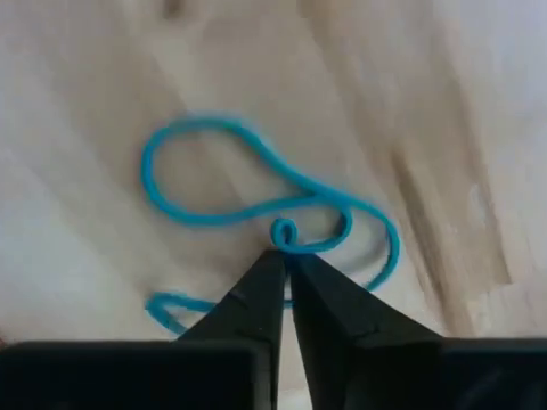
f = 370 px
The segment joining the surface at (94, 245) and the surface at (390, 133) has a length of 0.069 m.
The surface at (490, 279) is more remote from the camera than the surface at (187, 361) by 0.064 m.
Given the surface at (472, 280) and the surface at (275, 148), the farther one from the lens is the surface at (472, 280).
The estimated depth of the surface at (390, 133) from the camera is 0.078 m.
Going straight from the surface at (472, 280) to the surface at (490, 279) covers 0.005 m.
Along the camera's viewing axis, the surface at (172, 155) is 0.077 m out.
